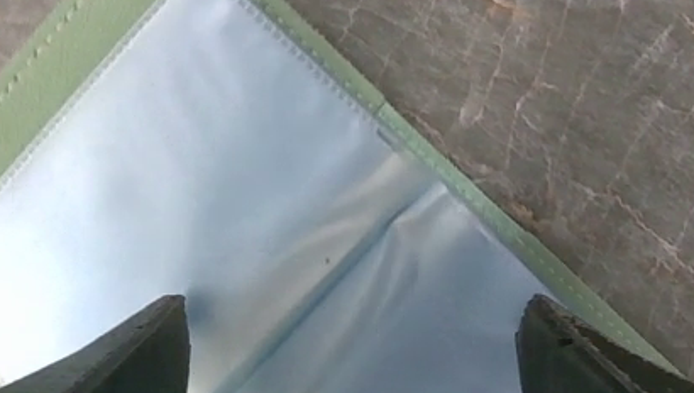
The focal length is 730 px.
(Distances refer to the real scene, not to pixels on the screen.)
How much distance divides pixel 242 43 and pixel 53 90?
0.042 meters

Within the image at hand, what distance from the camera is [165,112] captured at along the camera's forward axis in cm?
16.0

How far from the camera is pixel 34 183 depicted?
159 millimetres

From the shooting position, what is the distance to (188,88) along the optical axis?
6.28 inches

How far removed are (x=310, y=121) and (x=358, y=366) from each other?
55 millimetres

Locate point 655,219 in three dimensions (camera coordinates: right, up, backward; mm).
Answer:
(69, -5, -163)

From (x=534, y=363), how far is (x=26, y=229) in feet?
0.361

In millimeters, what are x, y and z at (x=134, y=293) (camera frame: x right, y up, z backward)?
(-47, -21, -161)

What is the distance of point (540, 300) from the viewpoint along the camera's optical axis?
139mm

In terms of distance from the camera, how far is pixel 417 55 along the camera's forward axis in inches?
6.31

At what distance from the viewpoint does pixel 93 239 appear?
0.160 metres

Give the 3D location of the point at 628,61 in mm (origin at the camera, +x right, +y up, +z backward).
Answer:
(62, 30, -161)

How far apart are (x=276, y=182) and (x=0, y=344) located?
2.77 inches

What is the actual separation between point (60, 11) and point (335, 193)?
7.1cm

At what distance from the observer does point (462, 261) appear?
0.529ft

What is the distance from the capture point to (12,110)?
159mm

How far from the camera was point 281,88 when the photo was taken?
6.29 inches
